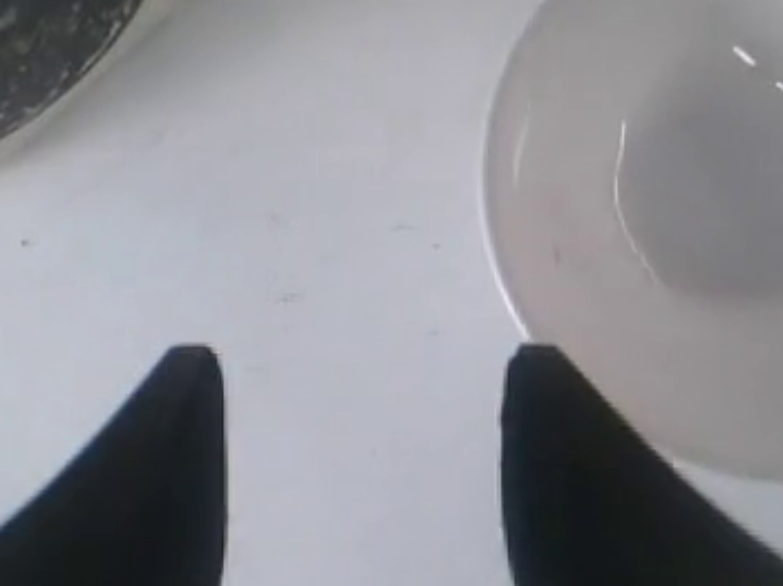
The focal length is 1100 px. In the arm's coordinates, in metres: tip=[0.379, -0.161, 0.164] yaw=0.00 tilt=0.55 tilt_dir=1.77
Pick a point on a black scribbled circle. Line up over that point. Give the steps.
Black scribbled circle: pixel (30, 41)
Spot straight below the gripper: (428, 374)
Error right in the image ~ -0.076 m
Error up in the image ~ 0.067 m
Image right, in the arm's axes = (cos(yaw), sin(yaw)) = (cos(0.00), sin(0.00)) = (1.000, 0.000)
Image up, in the arm's axes = (-sin(yaw), cos(yaw)) = (0.000, 1.000)
Move = error right * image right + error up * image up = -0.076 * (1.000, 0.000) + 0.067 * (0.000, 1.000) = (-0.076, 0.067) m
Target = tip + move = (0.379, -0.161) + (-0.076, 0.067) = (0.303, -0.094) m
Distance to move = sqrt((-0.076)**2 + 0.067**2) = 0.101 m
Lined up before the move (within 0.02 m)? 0.101 >= 0.02, so no
